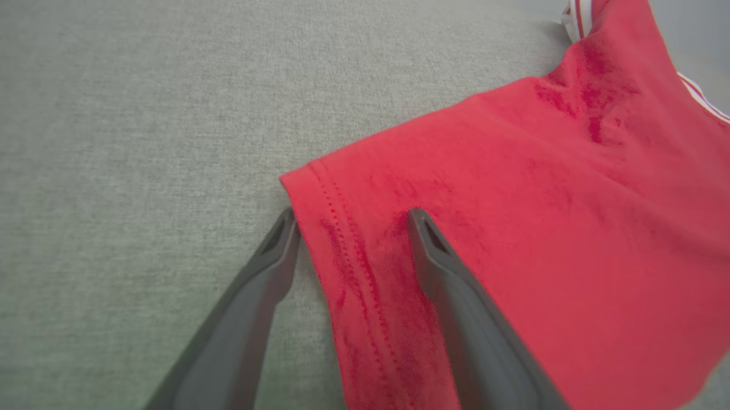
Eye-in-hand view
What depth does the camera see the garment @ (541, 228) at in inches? 5.0
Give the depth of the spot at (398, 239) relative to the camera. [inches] 4.4
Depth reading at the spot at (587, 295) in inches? 4.7
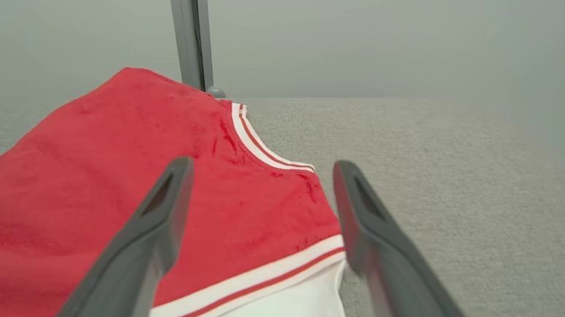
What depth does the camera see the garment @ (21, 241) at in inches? 8.2
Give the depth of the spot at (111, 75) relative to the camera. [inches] 27.1
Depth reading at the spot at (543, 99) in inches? 29.2
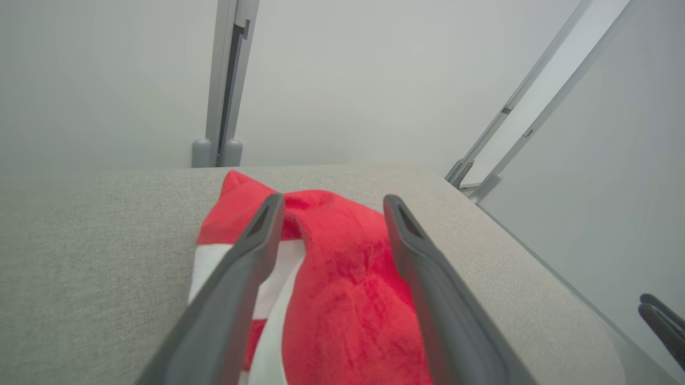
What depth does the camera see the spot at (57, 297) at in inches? 6.8
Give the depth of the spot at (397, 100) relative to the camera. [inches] 30.8
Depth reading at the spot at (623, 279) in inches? 35.5
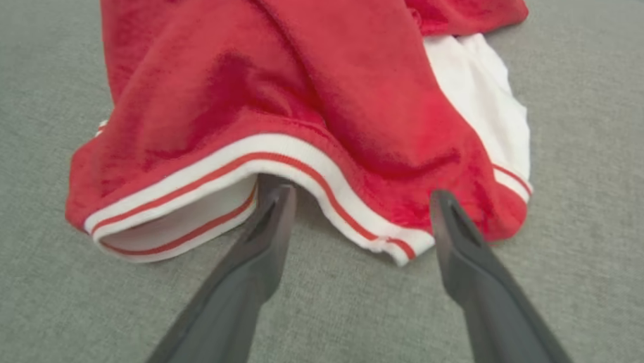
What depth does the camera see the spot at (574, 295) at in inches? 5.0
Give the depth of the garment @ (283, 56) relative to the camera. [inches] 4.6
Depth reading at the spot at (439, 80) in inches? 7.4
